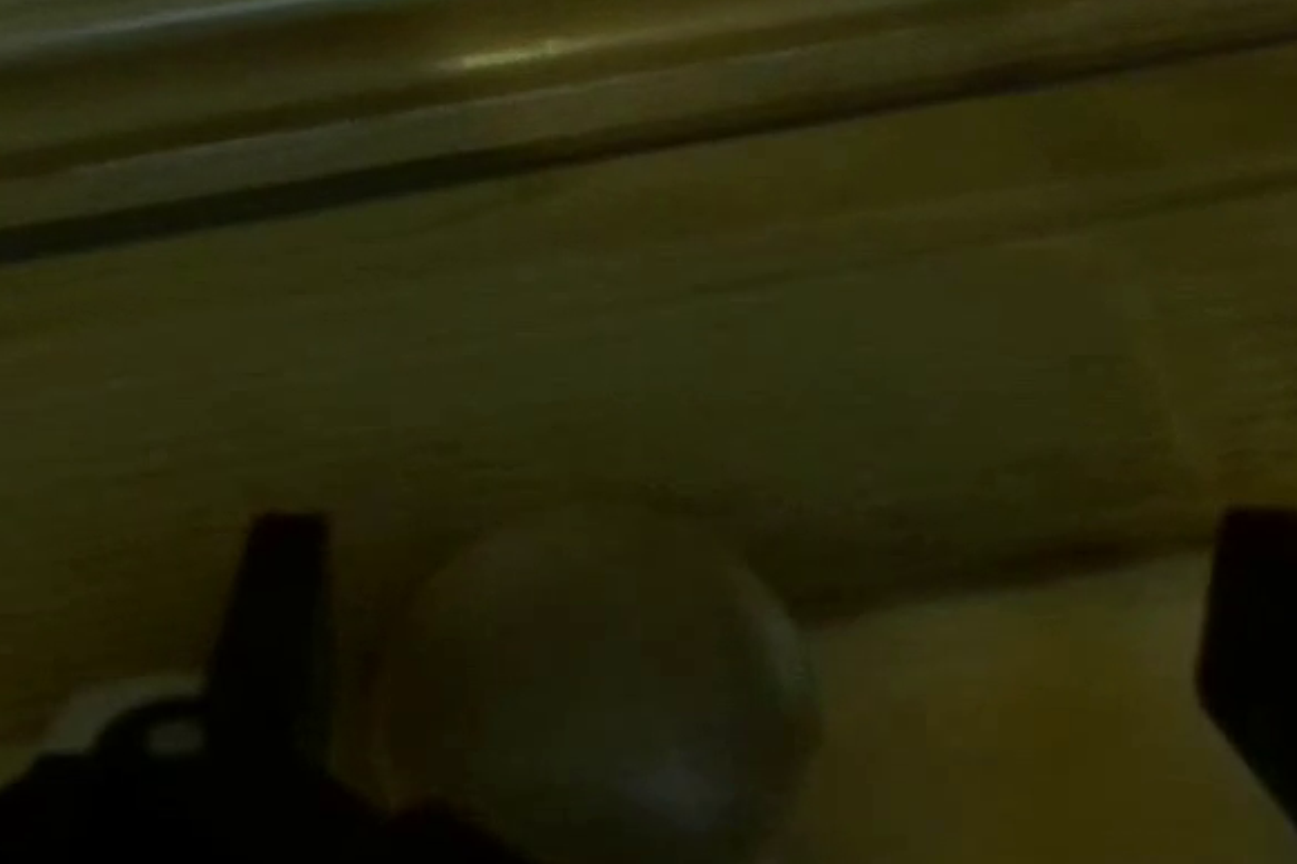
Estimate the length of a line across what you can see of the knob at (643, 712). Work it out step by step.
Physical size ~ 4.3 cm
Edge pixels: (415, 588), (797, 797)
Size in the image = sqrt((797 - 415)**2 + (797 - 588)**2) = 435 px
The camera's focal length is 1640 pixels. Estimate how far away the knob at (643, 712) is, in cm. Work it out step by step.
Distance = focal length * physical size / size in the image = 1640 * 4.3 / 435 = 16.2 cm
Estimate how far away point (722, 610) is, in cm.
16.8
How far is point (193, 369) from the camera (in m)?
0.195
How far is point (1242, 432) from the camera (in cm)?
19.5
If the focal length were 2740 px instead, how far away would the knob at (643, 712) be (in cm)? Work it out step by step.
Distance = focal length * physical size / size in the image = 2740 * 4.3 / 435 = 27.1 cm
